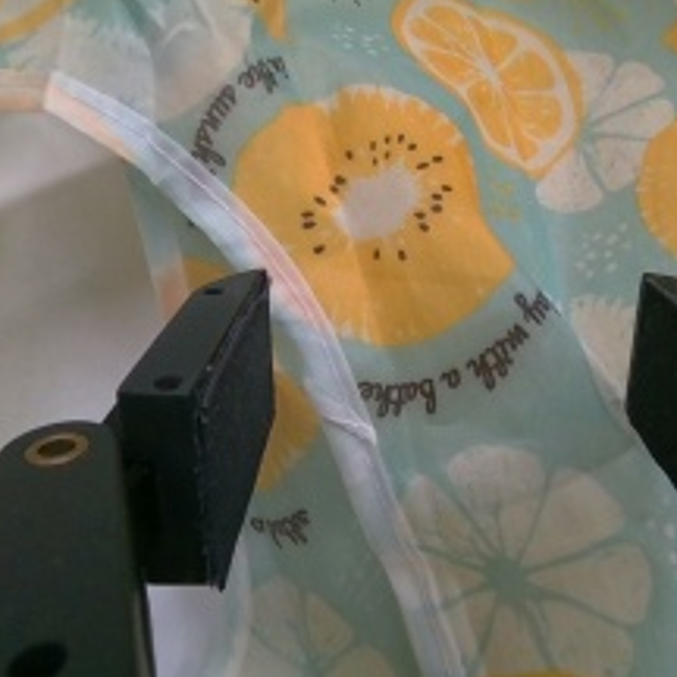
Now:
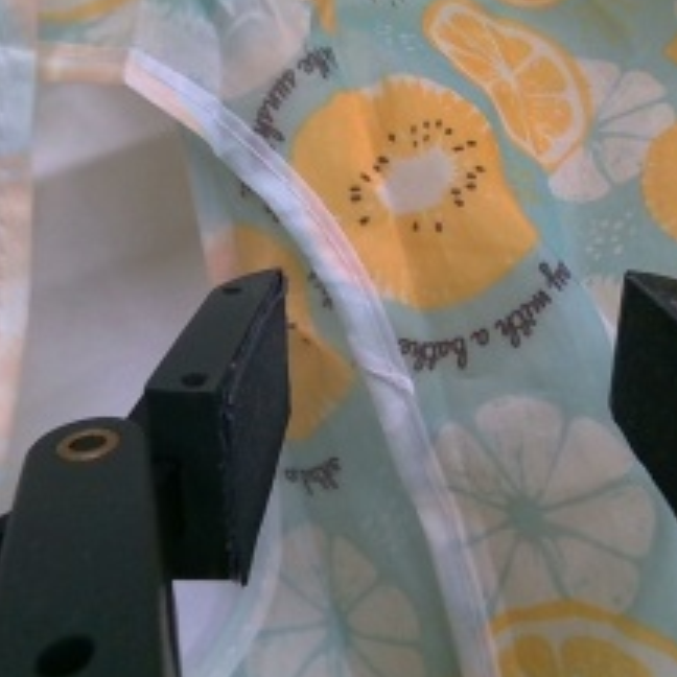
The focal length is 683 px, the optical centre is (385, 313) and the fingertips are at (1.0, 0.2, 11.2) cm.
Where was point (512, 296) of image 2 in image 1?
[485, 331]
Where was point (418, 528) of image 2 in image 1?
[389, 589]
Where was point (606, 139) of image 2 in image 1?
[599, 141]
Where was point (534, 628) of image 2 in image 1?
out of view
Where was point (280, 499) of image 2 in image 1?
[247, 550]
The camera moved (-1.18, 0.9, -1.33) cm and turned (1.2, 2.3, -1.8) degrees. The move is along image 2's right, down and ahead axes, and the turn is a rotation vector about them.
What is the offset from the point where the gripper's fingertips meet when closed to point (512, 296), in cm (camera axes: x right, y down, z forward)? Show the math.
In image 1: (485, 331)
Lens distortion: small
Without the rotation = (485, 331) rotated by (-1.2, -2.3, 1.8) degrees = (456, 348)
Disparity in x = 456 - 512 = -56 px
Pixels from centre = 456 - 385 = 71 px
Depth = (focal length × move right - pixels from centre × move ahead) / disparity = (683 × (-1.18) - 71 × (-1.33)) / (-56) = (-805.94 - (-94.43)) / (-56) = -711.51 / (-56) = 12.7 cm
Right of the camera = (x - centre x) × depth / focal length = (512 - 385) × 12.7 / 683 = 2.4 cm
Down from the camera = (y - centre y) × depth / focal length = (296 - 313) × 12.7 / 683 = -0.3 cm
Offset = (right, down, depth) - fingertips = (2.4, -0.3, 12.7) - (1.0, 0.2, 11.2) = (1.4, -0.5, 1.5) cm
If I closed now, would that point be between the fingertips? no
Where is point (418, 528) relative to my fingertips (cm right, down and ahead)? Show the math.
In image 1: (389, 589)
Lens distortion: small
Without the rotation = (389, 589) rotated by (-1.2, -2.3, 1.8) degrees = (353, 606)
Disparity in y = 606 - 528 = 78 px
Pixels from centre = 606 - 313 = 293 px
Depth = (focal length × move down - pixels from centre × move ahead) / disparity = (683 × 0.9 - 293 × (-1.33)) / 78 = (614.7 - (-389.69)) / 78 = 1004.39 / 78 = 12.9 cm
Right of the camera = (x - centre x) × depth / focal length = (418 - 385) × 12.9 / 683 = 0.6 cm
Down from the camera = (y - centre y) × depth / focal length = (528 - 313) × 12.9 / 683 = 4.1 cm
Offset = (right, down, depth) - fingertips = (0.6, 4.1, 12.9) - (1.0, 0.2, 11.2) = (-0.4, 3.9, 1.7) cm
If I closed now, would that point be between the fingertips? no
